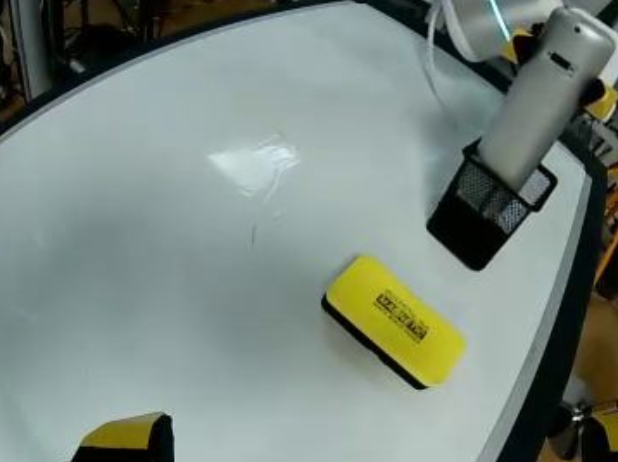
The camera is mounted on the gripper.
Comparing the point at (102,264) with the point at (485,116), the nearer to the camera is the point at (102,264).
In the comparison between the point at (116,14) and the point at (214,273), the closer to the camera is the point at (214,273).
The point at (309,354) has a depth from the camera of 10.0 inches.
